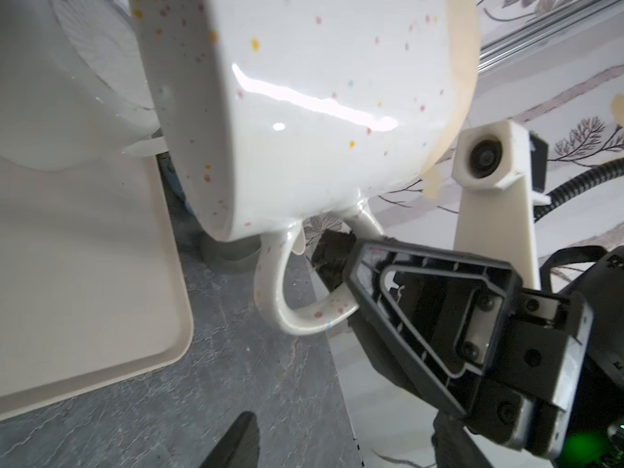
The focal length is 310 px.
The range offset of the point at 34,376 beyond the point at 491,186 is 3.9 centimeters.
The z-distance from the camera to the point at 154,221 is 32.0 centimeters.
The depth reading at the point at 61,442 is 19.5 centimeters.
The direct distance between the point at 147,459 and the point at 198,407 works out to 5.7 centimeters.
